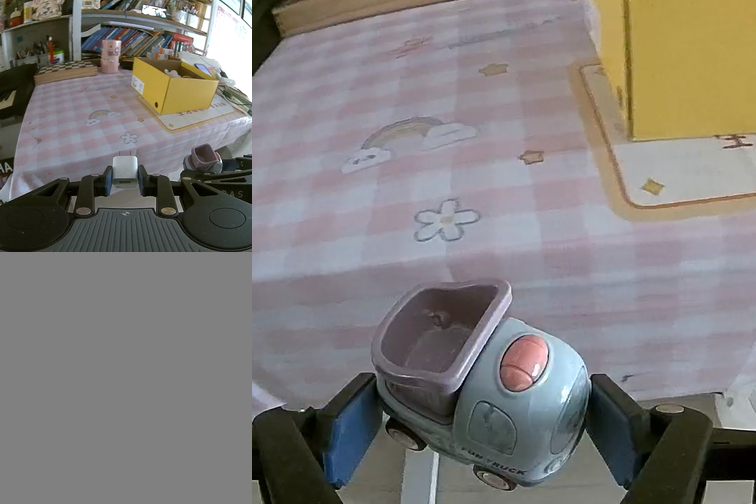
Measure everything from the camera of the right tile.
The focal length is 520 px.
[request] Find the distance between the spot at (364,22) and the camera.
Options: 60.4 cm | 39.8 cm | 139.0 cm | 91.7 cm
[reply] 60.4 cm
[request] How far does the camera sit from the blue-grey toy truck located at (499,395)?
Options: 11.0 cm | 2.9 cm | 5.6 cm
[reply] 11.0 cm
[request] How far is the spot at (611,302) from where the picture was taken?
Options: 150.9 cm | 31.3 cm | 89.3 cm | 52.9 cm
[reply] 31.3 cm
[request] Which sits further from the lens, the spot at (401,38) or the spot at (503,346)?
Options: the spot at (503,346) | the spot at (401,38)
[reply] the spot at (401,38)
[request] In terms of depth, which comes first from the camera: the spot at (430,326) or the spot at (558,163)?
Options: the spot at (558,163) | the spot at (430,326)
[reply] the spot at (430,326)
